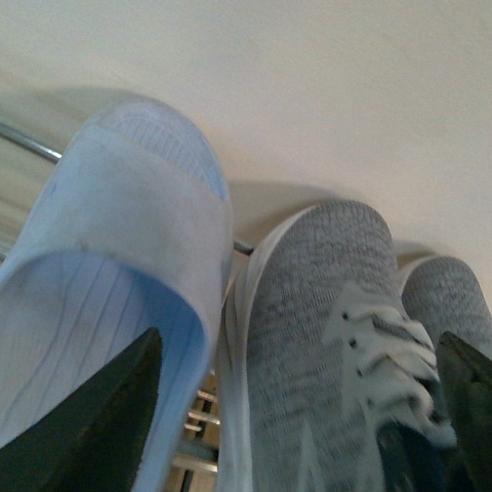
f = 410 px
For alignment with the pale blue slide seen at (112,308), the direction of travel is left.
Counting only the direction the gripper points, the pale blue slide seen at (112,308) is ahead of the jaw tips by 2 inches.
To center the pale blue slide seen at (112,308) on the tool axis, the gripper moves 3 inches to the left and 1 inch down.
